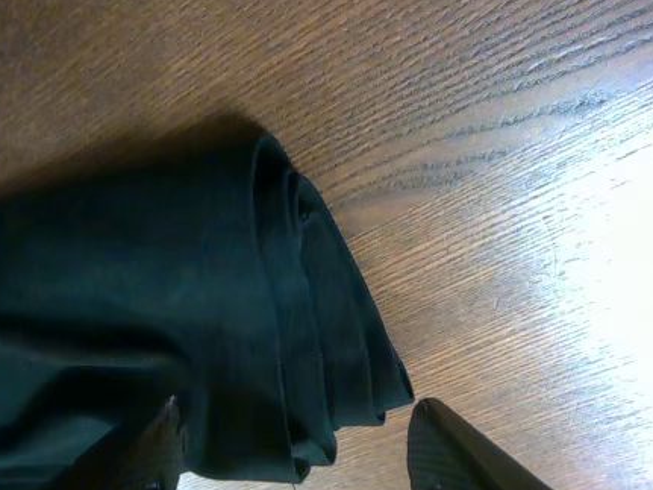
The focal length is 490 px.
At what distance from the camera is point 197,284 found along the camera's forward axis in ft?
0.565

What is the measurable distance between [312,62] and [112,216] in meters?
0.085

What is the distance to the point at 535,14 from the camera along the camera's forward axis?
15.7cm

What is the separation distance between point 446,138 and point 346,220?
0.046m

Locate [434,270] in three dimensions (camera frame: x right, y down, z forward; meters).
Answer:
(0.042, 0.010, 0.198)

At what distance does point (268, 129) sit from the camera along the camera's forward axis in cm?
17.2

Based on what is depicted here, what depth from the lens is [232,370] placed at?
0.197 metres

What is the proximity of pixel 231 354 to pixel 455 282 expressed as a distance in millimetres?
94

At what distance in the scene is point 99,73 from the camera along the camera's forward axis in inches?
6.39

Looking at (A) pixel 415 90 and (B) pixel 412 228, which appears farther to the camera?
(B) pixel 412 228

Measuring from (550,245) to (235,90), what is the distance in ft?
0.430

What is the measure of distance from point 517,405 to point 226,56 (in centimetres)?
19.3

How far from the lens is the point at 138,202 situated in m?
0.163

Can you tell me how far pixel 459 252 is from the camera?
194 mm

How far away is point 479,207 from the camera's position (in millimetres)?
186

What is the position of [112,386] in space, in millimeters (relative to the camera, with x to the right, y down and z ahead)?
(-89, 59, 199)

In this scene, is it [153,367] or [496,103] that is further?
[153,367]

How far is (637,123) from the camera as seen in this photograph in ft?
0.568

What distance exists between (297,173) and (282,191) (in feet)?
0.041

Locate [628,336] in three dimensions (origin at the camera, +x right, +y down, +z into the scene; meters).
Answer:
(0.125, 0.038, 0.213)

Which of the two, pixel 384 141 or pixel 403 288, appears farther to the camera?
pixel 403 288
